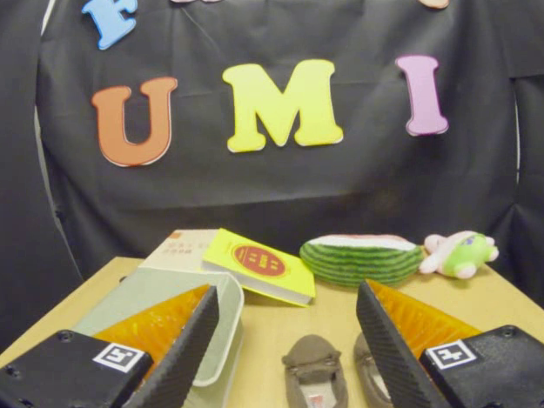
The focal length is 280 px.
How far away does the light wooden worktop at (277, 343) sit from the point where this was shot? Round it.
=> Around 48cm
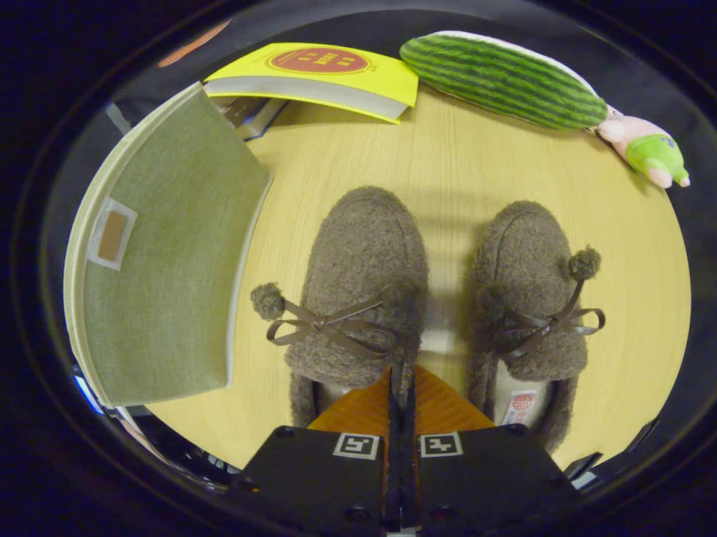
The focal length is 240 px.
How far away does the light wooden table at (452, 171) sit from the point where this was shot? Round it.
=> Around 20cm
